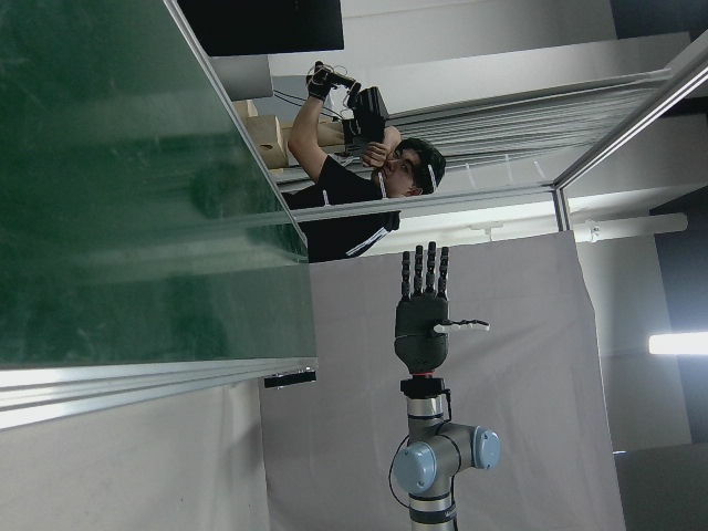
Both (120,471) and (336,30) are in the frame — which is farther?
(336,30)

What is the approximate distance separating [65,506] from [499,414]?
1.09m

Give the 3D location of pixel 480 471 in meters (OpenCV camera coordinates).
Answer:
(0.326, 0.538, 1.329)

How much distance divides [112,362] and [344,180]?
154.0 cm

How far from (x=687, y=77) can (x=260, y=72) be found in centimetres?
97.0

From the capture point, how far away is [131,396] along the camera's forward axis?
246 millimetres

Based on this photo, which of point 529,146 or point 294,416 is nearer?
point 294,416

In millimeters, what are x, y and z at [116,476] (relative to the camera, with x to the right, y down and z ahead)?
(-285, 252, 608)

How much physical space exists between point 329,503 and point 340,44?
1.12 meters

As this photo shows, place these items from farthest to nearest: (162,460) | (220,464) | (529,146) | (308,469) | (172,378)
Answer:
(529,146)
(308,469)
(220,464)
(162,460)
(172,378)

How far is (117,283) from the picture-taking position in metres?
0.24

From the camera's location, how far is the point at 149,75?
0.32 metres

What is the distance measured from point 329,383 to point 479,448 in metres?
0.53

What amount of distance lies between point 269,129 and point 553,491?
1327 millimetres

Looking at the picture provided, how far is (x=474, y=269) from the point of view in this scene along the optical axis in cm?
142.9

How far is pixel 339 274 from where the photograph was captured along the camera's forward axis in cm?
142.5

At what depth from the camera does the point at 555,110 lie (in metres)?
2.48

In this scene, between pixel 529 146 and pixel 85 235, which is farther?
pixel 529 146

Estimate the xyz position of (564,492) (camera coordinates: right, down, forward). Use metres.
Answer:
(0.540, 0.589, 1.317)

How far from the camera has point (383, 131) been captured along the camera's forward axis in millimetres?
1842

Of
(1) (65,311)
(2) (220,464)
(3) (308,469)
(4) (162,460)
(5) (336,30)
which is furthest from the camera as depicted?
(3) (308,469)

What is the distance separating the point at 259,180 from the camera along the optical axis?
67.0 cm

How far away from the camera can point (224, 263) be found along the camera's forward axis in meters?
0.44
